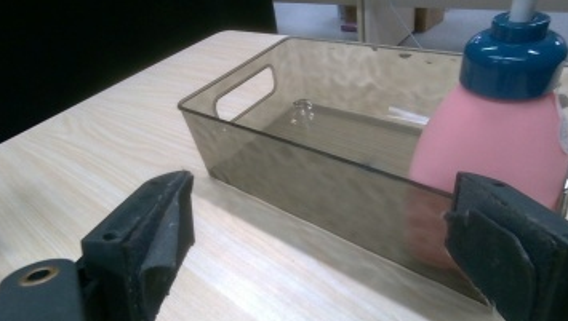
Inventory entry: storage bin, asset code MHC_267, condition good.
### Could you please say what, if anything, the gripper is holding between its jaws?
The gripper's jaws are open and don't appear to be holding anything.

### Measure how much further back pixel (412, 58) is relative to pixel (394, 289). Roughly is fine. Use a full sentence.
Depth-wise, pixel (412, 58) exceeds pixel (394, 289) by 0.10 m.

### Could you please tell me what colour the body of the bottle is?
The body of the bottle is pink.

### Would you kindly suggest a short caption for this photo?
Pink bottle in a see-through bin

### Guess how far pixel (200, 318) is from the lens. Roughly is fine. Use a full sentence.
Seen from the camera, pixel (200, 318) lies at a depth of 0.22 m.

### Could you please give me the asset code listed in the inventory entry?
MHC_267

### Camera-to-blue pump cap @ (512, 61) range? Roughly is fine. Use a full sentence.
The blue pump cap @ (512, 61) lies at roughly 0.14 m from the camera.

